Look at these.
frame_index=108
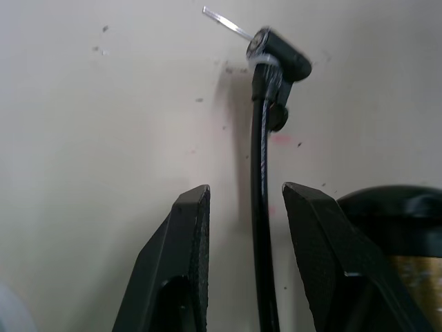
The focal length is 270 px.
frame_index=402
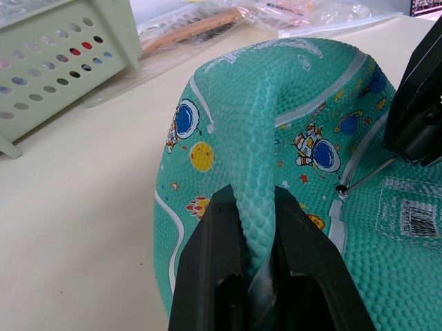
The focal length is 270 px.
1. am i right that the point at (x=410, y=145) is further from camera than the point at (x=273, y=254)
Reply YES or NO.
YES.
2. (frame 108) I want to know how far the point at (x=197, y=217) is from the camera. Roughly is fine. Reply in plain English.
Along the camera's viewing axis, the point at (x=197, y=217) is 0.07 m out.
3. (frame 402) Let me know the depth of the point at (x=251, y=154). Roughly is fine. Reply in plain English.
The photo places the point at (x=251, y=154) at a depth of 0.07 m.
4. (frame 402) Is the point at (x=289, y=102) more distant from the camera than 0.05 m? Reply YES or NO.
YES.
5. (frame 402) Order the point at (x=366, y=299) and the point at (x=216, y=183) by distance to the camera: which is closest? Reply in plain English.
Measured from the camera, the closer of the point at (x=366, y=299) and the point at (x=216, y=183) is the point at (x=366, y=299).
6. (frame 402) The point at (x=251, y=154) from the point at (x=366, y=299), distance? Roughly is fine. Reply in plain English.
A string stretched from the point at (x=251, y=154) to the point at (x=366, y=299) would measure 0.05 m.
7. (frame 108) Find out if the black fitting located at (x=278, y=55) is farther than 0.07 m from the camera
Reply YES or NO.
YES.
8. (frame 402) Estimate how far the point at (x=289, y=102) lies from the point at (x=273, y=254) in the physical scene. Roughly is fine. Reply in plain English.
The straight-line distance between the point at (x=273, y=254) and the point at (x=289, y=102) is 0.07 m.
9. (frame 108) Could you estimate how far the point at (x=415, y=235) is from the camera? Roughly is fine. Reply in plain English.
The range from the camera to the point at (x=415, y=235) is 0.08 m.
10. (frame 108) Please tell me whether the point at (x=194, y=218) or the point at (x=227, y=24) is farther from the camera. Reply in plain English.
Given the point at (x=194, y=218) and the point at (x=227, y=24), the farther one from the lens is the point at (x=227, y=24).
